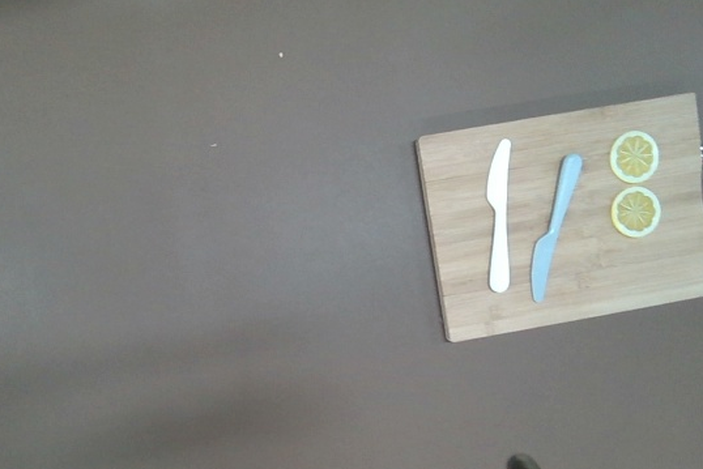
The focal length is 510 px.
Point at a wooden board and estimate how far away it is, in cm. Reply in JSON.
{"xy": [604, 273], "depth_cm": 59.0}
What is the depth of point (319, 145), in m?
0.57
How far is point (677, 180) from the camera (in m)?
0.59
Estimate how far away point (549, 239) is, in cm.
58.2
